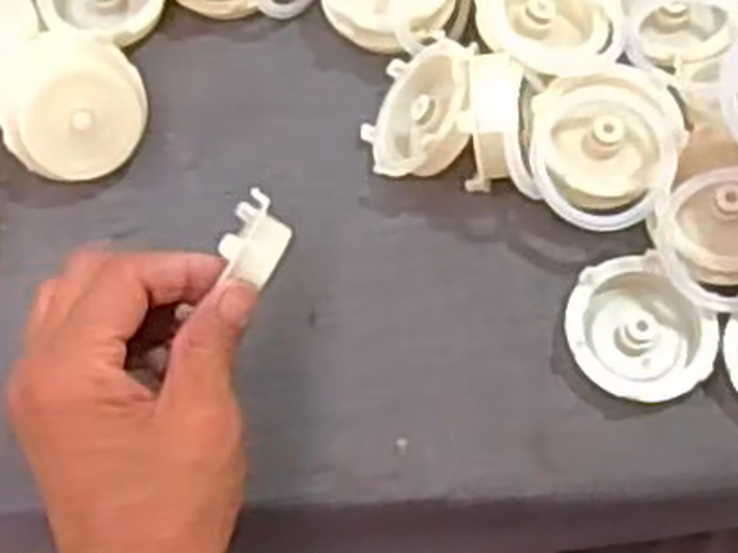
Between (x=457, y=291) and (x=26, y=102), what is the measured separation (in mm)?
189

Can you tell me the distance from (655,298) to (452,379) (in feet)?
0.300

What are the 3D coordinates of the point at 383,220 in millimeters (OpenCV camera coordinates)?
(6, -23, 494)

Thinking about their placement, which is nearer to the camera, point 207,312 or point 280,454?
point 207,312

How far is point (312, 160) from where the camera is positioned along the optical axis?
0.514m

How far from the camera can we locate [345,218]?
1.618ft

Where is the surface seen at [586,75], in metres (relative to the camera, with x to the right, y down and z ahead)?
(0.088, -0.081, 0.480)

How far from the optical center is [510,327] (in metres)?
0.477

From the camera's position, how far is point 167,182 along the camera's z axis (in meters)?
0.510

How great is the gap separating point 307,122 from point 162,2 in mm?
84

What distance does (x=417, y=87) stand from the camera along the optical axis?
50.4cm

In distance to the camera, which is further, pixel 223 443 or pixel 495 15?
pixel 495 15

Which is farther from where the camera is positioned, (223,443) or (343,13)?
(343,13)

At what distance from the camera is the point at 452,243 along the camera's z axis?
0.489 m

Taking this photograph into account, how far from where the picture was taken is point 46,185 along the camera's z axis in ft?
1.661

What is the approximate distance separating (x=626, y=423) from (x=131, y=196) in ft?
0.744

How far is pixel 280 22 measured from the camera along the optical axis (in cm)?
52.9

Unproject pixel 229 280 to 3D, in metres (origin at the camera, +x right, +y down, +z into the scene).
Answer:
(-0.048, 0.001, 0.411)

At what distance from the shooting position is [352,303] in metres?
0.480

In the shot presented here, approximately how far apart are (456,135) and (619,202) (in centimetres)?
7.1

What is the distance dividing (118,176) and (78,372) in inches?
6.15
